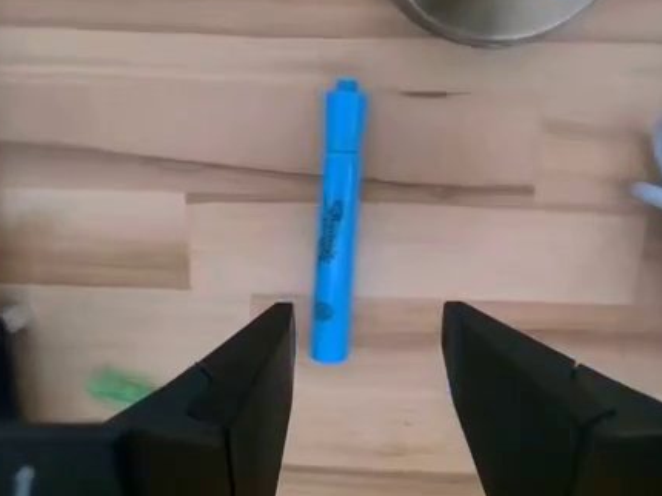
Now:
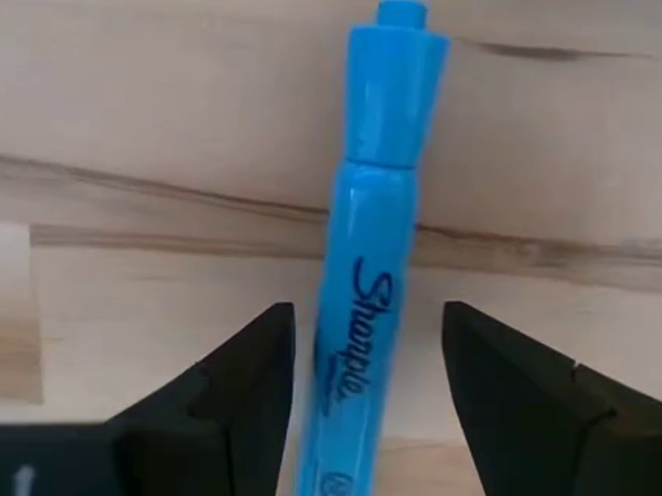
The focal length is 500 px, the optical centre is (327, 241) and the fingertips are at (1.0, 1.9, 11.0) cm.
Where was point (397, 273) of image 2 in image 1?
[353, 202]
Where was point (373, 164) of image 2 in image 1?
[339, 151]
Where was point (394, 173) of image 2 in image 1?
[348, 155]
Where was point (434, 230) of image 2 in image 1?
[387, 182]
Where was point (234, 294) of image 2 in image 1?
[288, 222]
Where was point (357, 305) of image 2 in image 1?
[328, 215]
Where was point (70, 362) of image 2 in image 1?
[205, 264]
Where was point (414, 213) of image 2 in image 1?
[360, 173]
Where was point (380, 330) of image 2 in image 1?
[341, 226]
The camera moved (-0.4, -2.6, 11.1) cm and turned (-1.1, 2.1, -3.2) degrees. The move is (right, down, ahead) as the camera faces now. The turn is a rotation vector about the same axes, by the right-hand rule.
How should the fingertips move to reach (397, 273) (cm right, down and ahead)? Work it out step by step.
Same point in image 1: (353, 202)
Lens distortion: small
Corrected for the turn = (353, 202) rotated by (1.1, -2.1, 3.2) degrees = (337, 193)
Parallax in y = 193 - 273 = -80 px
Pixels from centre = 193 - 241 = -48 px
Depth = (focal length × move down - pixels from centre × move ahead) / parallax = (500 × (-2.6) - (-48) × 11.1) / (-80) = (-1300 - (-532.8)) / (-80) = -767.2 / (-80) = 9.6 cm
Right of the camera = (x - centre x) × depth / focal length = (397 - 327) × 9.6 / 500 = 1.3 cm
Down from the camera = (y - centre y) × depth / focal length = (273 - 241) × 9.6 / 500 = 0.6 cm
From the fingertips = (right, down, depth) - fingertips = (1.3, 0.6, 9.6) - (1.0, 1.9, 11.0) = (0.3, -1.3, -1.4) cm
Between the fingers? maybe
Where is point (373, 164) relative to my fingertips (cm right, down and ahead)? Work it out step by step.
Same point in image 1: (339, 151)
Lens distortion: too large to triangulate
Estimated depth ≈ 9.1 cm
Right of the camera = (x - centre x) × depth / focal length = (373 - 327) × 9.1 / 500 = 0.8 cm
Down from the camera = (y - centre y) × depth / focal length = (164 - 241) × 9.1 / 500 = -1.4 cm
From the fingertips = (right, down, depth) - fingertips = (0.8, -1.4, 9.1) - (1.0, 1.9, 11.0) = (-0.2, -3.3, -1.9) cm
Between the fingers? no
